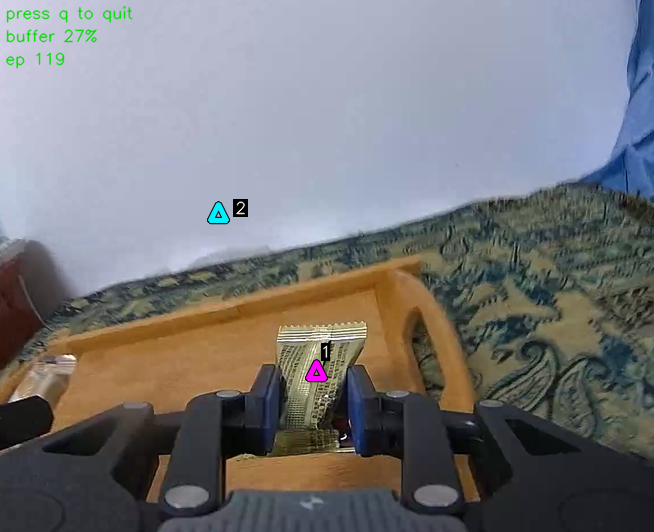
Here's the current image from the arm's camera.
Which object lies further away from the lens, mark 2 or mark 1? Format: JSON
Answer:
{"value": "mark 2"}
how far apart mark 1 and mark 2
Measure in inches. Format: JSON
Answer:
{"value_in": 19.5}
